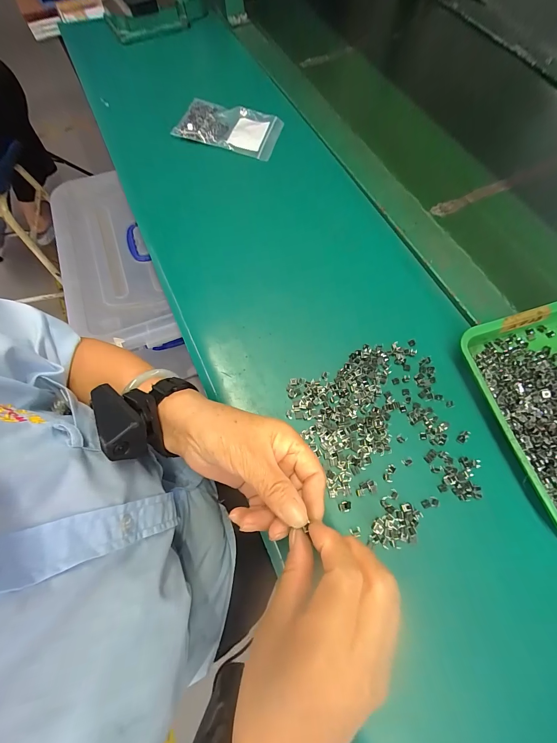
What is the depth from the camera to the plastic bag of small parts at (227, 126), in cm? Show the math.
Edges: (183, 114), (277, 140)
Actual span across the line of sight ~ 15.2 cm
Span in pixels = sqrt((277 - 183)**2 + (140 - 114)**2) = 98 px
Focal length ~ 300 px
Distance from the camera = focal length * actual span / span in pixels = 300 * 15.2 / 98 = 46.5 cm
